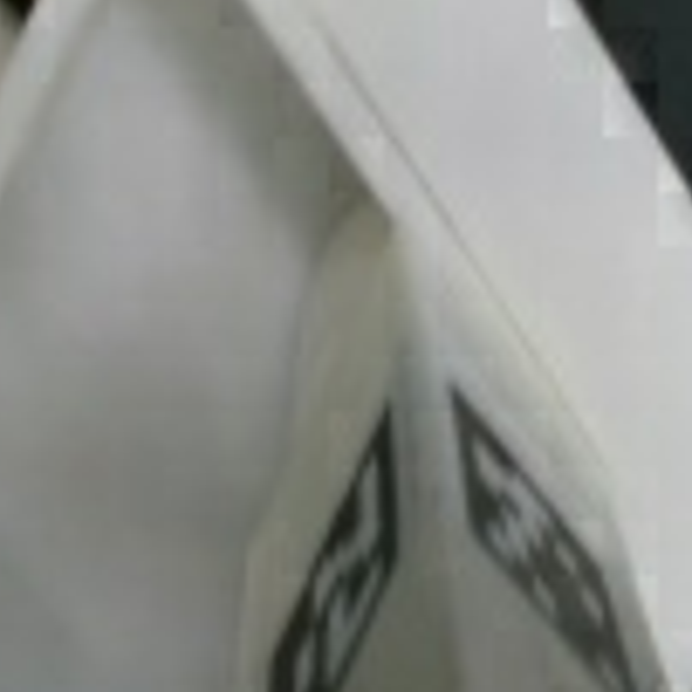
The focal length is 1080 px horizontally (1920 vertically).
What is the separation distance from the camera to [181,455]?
16.0 cm

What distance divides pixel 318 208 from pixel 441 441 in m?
0.06

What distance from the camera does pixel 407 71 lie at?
0.401 feet

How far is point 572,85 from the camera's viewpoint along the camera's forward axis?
12.2 centimetres

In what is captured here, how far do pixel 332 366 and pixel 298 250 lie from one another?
0.085 feet

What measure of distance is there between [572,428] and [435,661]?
6.0 cm

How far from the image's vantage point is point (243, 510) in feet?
0.53

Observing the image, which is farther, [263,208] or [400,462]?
[263,208]

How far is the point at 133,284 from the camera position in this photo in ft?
0.51

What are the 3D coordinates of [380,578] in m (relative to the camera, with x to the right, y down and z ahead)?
(0.003, 0.011, 0.091)

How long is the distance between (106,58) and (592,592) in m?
0.08

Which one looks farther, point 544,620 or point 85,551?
point 85,551

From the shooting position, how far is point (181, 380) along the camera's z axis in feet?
0.52

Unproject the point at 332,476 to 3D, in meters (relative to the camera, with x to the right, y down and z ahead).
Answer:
(-0.001, 0.008, 0.115)

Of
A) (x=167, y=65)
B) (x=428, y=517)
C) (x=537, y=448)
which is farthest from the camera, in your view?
(x=167, y=65)

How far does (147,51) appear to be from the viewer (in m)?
0.15

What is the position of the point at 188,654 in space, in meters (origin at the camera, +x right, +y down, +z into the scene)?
(-0.023, 0.026, 0.167)

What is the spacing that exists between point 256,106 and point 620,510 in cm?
5.8

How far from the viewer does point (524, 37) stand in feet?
0.40

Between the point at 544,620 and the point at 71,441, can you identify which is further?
the point at 71,441

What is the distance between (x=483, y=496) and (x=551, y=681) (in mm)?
16

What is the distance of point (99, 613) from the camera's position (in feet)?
0.54

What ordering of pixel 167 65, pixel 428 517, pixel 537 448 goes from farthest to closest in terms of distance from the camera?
pixel 167 65 > pixel 537 448 > pixel 428 517
